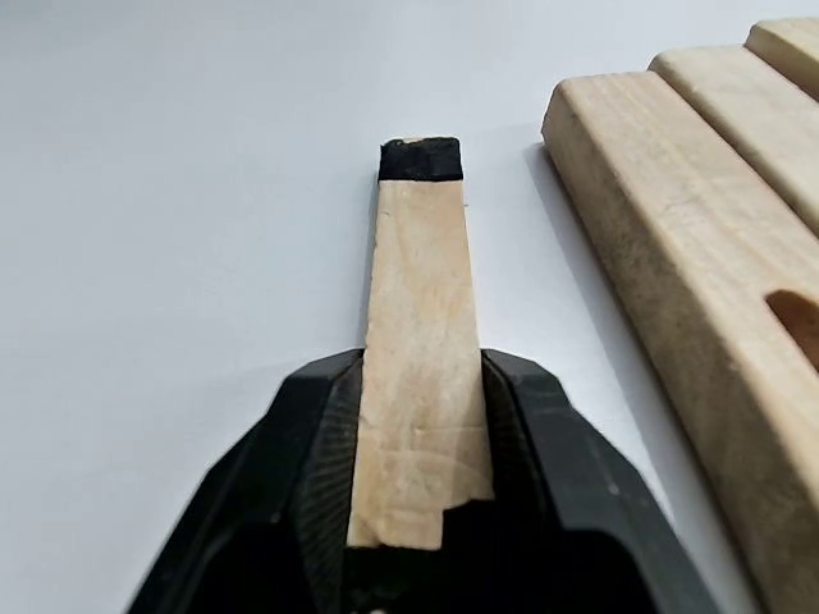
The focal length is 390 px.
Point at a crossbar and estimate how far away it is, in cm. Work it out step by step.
Pixel: (422, 308)
Opposite edges: (365, 339), (479, 349)
Apparent span = sqrt((479 - 365)^2 + (349 - 339)^2) = 114 px
Real span ≈ 2.8 cm
Distance = focal length * real span / apparent span = 390 * 2.8 / 114 = 9.6 cm
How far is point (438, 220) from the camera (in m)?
0.115
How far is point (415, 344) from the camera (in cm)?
9.4
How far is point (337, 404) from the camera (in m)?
0.073
